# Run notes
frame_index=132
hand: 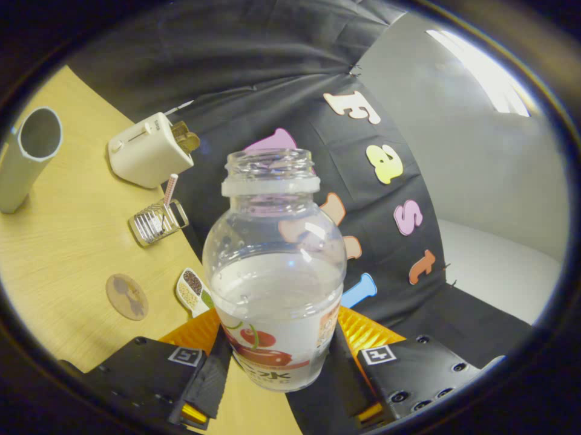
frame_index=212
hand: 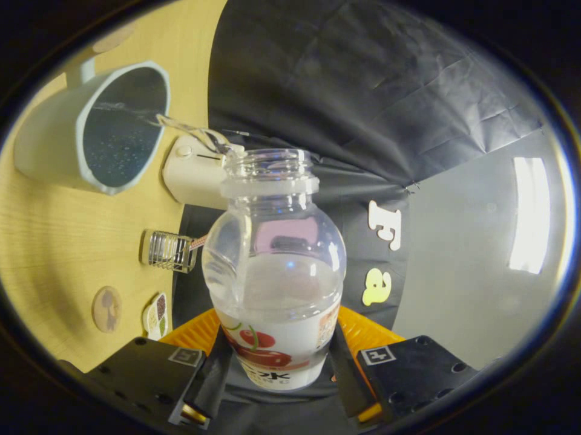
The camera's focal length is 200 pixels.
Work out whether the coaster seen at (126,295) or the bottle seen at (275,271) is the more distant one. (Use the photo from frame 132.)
From the camera's viewpoint, the farther of the coaster seen at (126,295) and the bottle seen at (275,271) is the coaster.
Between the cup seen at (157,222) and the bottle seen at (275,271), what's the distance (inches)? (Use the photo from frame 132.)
The segment joining the cup seen at (157,222) and the bottle seen at (275,271) has a length of 14.3 inches.
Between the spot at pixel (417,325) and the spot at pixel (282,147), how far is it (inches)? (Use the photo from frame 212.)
Going straight from the spot at pixel (282,147) to the spot at pixel (417,325) covers 78.7 inches.
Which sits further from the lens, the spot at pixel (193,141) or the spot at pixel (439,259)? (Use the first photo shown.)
Comparing the spot at pixel (193,141) and the spot at pixel (439,259), the more distant object is the spot at pixel (439,259).
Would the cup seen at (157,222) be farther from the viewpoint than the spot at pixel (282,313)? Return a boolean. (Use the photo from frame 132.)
True
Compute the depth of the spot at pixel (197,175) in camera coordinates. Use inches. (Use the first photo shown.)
The photo places the spot at pixel (197,175) at a depth of 28.9 inches.
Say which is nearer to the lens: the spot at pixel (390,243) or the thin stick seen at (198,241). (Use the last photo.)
The nearer to the camera, of the spot at pixel (390,243) and the thin stick seen at (198,241), is the thin stick seen at (198,241).
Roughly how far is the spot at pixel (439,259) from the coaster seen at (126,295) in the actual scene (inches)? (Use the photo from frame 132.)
The 3D distance between the spot at pixel (439,259) and the coaster seen at (126,295) comes to 62.6 inches.
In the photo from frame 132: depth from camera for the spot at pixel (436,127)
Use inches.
The range from the camera to the spot at pixel (436,127) is 41.0 inches.
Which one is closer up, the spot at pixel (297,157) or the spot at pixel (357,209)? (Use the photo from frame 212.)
Checking the spot at pixel (297,157) against the spot at pixel (357,209), the one with less depth is the spot at pixel (297,157).
